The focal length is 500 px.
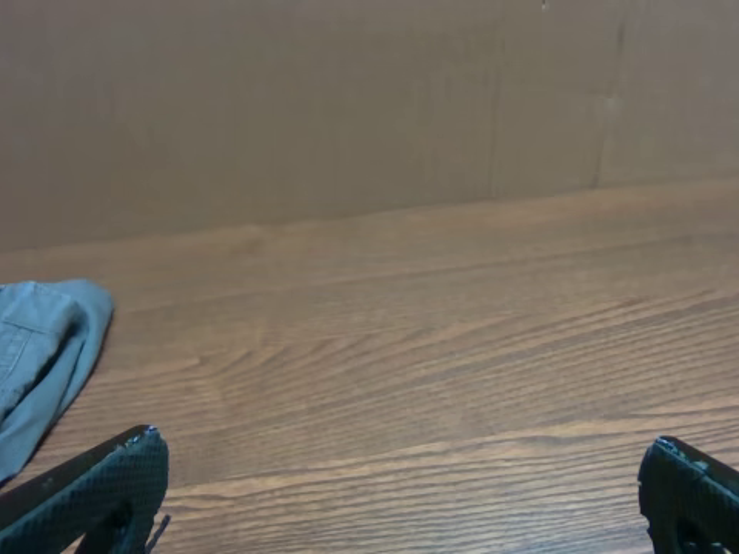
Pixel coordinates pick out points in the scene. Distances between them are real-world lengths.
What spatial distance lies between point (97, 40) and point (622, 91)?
569 millimetres

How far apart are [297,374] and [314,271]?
5.93 inches

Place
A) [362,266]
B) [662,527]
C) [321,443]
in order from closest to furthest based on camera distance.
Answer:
[662,527]
[321,443]
[362,266]

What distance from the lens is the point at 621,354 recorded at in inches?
14.08

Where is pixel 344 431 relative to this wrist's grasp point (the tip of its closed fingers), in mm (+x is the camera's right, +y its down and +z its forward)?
(-22, 64, 225)

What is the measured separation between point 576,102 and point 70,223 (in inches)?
23.72

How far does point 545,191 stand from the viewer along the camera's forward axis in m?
0.630

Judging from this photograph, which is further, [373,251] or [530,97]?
[530,97]

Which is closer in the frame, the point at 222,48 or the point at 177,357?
the point at 177,357

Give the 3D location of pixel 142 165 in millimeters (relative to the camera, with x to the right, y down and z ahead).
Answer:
(-247, -122, 565)

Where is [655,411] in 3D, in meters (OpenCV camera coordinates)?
(0.185, 0.087, 0.308)

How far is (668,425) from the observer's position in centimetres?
29.8

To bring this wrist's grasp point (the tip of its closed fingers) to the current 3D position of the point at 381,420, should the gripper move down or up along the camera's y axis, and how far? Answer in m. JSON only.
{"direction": "down", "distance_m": 0.059}

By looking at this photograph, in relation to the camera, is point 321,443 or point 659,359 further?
point 659,359

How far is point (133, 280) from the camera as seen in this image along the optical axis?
51.4 cm

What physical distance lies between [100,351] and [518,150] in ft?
1.593

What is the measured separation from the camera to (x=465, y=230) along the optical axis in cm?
55.9

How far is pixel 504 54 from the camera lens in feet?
1.774

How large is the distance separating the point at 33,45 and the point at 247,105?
0.197 meters

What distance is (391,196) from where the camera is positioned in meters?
0.611

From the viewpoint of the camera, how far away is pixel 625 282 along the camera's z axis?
0.439 metres

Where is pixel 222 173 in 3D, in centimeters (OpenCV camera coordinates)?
(-16.4, -11.7, 57.7)

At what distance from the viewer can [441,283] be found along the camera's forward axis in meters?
0.465

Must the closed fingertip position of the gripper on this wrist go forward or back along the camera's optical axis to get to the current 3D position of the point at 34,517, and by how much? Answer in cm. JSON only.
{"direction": "back", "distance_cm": 2.9}

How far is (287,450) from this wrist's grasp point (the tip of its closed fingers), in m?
0.235

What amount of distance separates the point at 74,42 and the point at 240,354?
1.156 ft

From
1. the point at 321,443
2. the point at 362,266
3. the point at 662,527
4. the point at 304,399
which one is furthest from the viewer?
the point at 362,266
